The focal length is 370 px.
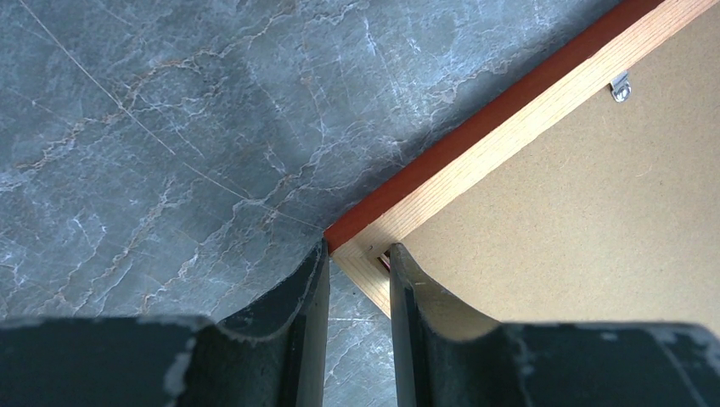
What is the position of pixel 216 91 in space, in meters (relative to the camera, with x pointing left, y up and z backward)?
(0.050, 0.038, -0.122)

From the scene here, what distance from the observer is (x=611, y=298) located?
20.3 cm

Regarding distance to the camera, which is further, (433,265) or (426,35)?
(433,265)

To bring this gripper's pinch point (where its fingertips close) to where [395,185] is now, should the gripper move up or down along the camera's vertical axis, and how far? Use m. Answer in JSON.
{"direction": "up", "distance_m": 0.026}

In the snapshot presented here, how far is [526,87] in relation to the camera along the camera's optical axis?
13.9 centimetres

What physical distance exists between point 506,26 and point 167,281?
165 millimetres

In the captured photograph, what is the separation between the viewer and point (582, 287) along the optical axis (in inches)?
7.58

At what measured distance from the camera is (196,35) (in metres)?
0.114

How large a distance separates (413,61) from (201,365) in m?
0.125

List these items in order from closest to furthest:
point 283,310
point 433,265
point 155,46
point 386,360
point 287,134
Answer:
point 283,310 → point 155,46 → point 287,134 → point 433,265 → point 386,360

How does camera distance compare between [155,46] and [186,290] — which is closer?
[155,46]

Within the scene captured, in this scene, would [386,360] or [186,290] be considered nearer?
[186,290]

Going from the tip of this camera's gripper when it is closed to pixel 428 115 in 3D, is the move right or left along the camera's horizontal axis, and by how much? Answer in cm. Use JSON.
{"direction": "right", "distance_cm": 2.6}

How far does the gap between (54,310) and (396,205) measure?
13.8cm

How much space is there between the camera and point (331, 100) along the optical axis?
13.2 cm

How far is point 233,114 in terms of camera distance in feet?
0.414

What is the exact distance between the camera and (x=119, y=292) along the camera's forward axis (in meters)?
0.144

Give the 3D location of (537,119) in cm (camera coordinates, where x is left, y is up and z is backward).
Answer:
(-6.3, 3.1, -13.4)

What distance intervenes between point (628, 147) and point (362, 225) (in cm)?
12.5

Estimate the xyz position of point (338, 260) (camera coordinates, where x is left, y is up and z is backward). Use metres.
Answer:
(0.010, -0.021, -0.139)

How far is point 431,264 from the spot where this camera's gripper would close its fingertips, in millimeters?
35

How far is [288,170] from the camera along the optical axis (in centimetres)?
14.0

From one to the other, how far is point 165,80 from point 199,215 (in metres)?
0.049

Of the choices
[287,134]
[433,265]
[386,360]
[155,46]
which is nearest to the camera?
[155,46]

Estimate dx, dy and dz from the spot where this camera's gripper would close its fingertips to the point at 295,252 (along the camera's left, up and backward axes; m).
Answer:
(0.028, -0.002, -0.007)

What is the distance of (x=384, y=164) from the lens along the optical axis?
0.486ft

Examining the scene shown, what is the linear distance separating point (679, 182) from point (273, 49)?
197mm
